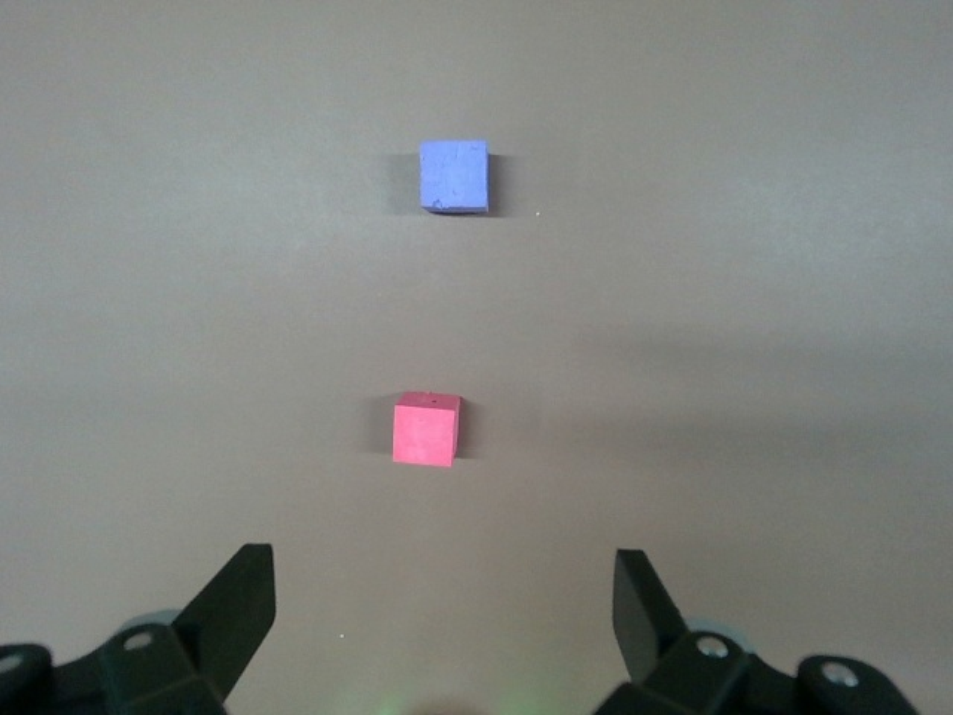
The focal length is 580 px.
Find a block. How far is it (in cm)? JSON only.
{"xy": [454, 167], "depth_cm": 52.8}
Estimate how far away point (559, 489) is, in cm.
63.6
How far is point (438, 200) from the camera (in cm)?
53.4
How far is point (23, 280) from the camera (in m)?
0.619
